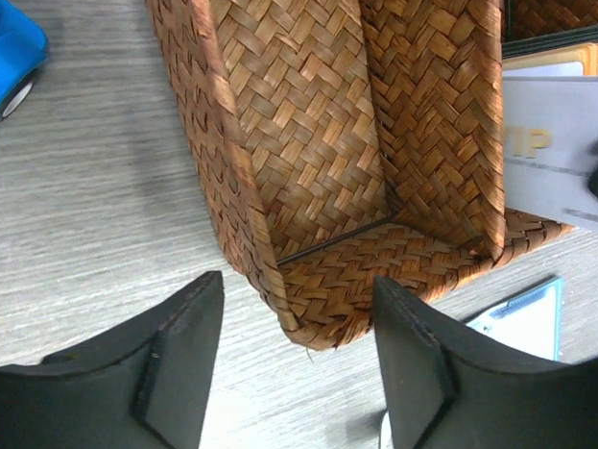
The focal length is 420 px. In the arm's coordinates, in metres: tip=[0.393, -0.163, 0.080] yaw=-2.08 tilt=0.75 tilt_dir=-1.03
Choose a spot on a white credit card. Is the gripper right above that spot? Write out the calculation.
White credit card: at (579, 118)
Where the gripper would land: (244, 240)
Error right in the image ≈ 0.099 m
Error up in the image ≈ 0.057 m
Image right, in the arm's axes = (cos(yaw), sin(yaw)) = (cos(-2.08), sin(-2.08)) = (-0.487, -0.873)
Image up, in the arm's axes = (-sin(yaw), cos(yaw)) = (0.873, -0.487)
Move = error right × image right + error up × image up = 0.099 × (-0.487, -0.873) + 0.057 × (0.873, -0.487) = (0.002, -0.114) m
Goal = tip + move = (0.393, -0.163) + (0.002, -0.114) = (0.395, -0.277) m
Length of the move = √(0.002² + (-0.114)²) = 0.114 m
Lined up (within 0.02 m)? 0.114 ≥ 0.02, so no
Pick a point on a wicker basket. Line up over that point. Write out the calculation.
Wicker basket: at (338, 89)
Where the gripper would land: (244, 240)
Error right in the image ≈ 0.048 m
Error up in the image ≈ 0.072 m
Image right, in the arm's axes = (cos(yaw), sin(yaw)) = (cos(-2.08), sin(-2.08)) = (-0.487, -0.873)
Image up, in the arm's axes = (-sin(yaw), cos(yaw)) = (0.873, -0.487)
Move = error right × image right + error up × image up = 0.048 × (-0.487, -0.873) + 0.072 × (0.873, -0.487) = (0.039, -0.077) m
Goal = tip + move = (0.393, -0.163) + (0.039, -0.077) = (0.432, -0.240) m
Length of the move = √(0.039² + (-0.077)²) = 0.086 m
Lined up to begin with (within 0.02 m)? 0.086 ≥ 0.02, so no
